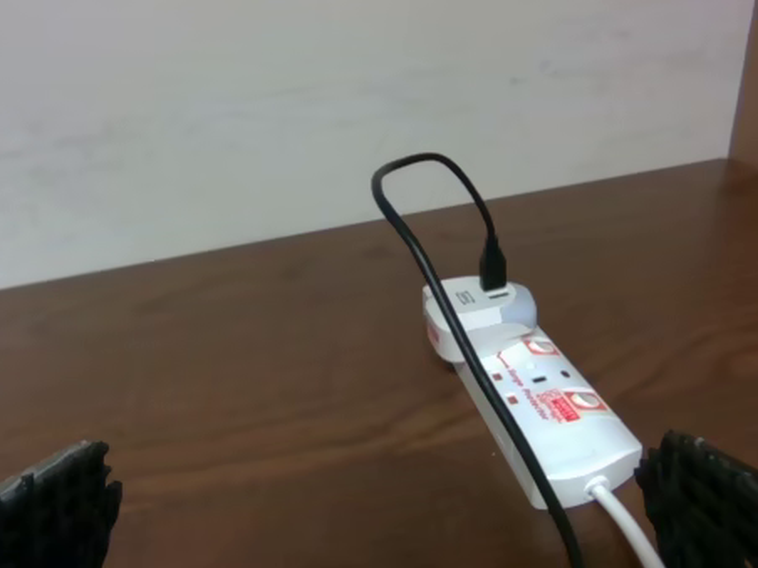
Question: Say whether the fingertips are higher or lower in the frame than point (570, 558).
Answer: higher

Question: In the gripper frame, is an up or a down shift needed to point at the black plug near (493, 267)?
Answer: down

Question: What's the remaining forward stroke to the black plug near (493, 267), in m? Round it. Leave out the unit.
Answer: 0.26

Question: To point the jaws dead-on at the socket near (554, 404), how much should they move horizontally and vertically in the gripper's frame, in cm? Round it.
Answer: right by 11 and down by 11

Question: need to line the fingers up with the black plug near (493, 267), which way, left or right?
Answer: right

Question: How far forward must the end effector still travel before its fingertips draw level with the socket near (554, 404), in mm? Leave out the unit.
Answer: 183

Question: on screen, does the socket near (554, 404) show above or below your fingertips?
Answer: above

